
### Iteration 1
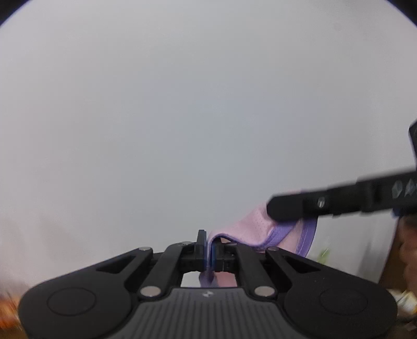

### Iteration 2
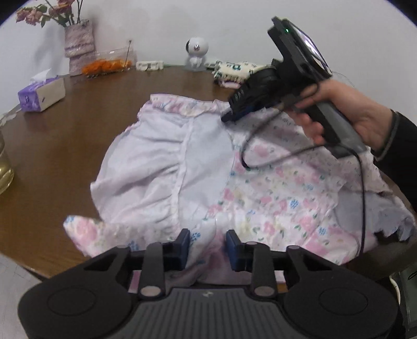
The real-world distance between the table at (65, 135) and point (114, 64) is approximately eighteen inches.
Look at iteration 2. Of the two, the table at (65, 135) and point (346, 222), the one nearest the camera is point (346, 222).
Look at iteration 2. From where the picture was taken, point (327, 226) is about eight inches away.
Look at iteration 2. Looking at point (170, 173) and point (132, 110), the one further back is point (132, 110).
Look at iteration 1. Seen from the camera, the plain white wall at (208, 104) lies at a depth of seventeen inches.
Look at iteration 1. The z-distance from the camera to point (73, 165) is fourteen inches.
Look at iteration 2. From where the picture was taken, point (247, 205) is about eight inches away.
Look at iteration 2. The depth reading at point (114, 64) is twenty-one inches.
